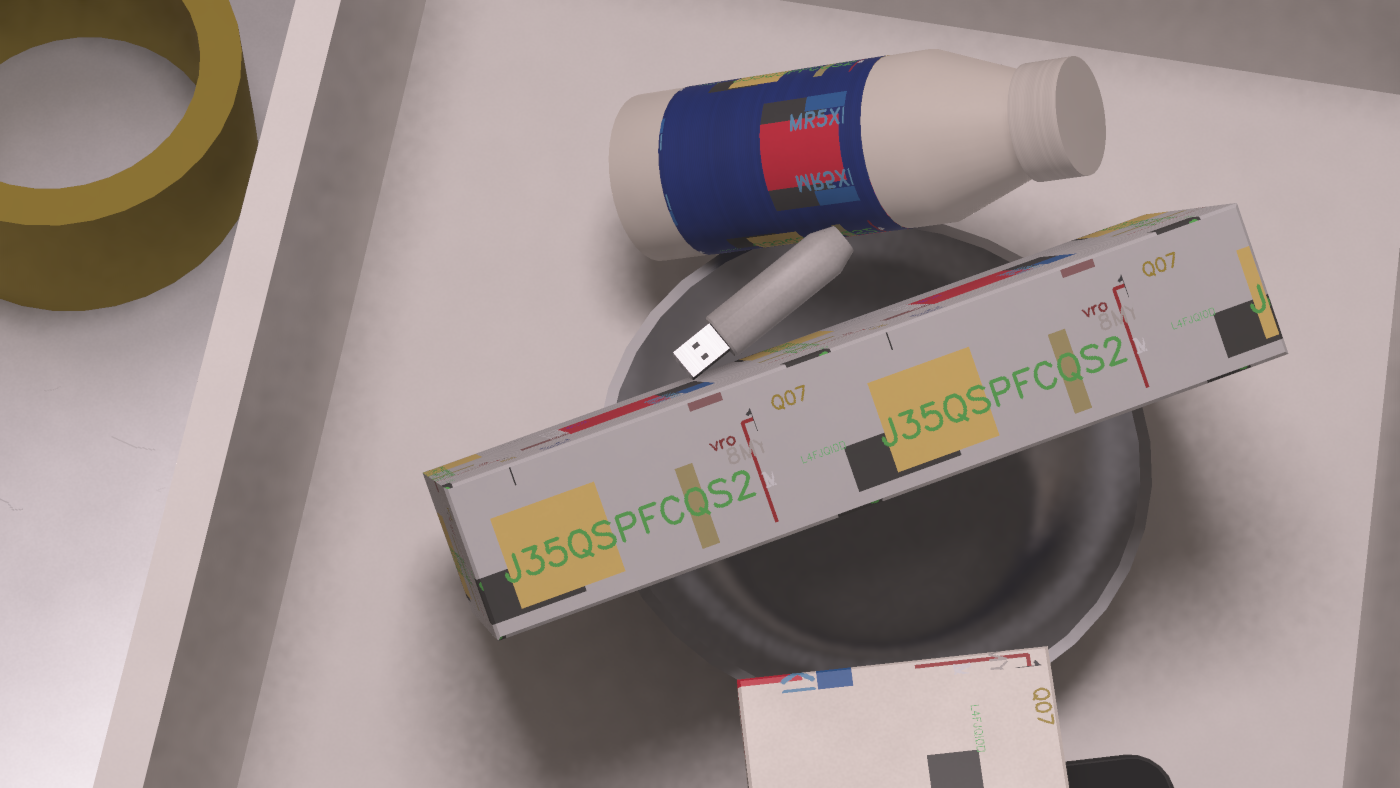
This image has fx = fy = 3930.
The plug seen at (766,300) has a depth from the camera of 0.973 m.
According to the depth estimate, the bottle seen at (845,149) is 0.985 m from the camera.
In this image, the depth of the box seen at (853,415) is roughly 0.908 m.
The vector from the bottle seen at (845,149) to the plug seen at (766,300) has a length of 0.044 m.
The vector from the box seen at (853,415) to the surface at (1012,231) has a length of 0.182 m.
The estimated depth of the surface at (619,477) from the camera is 0.902 m.
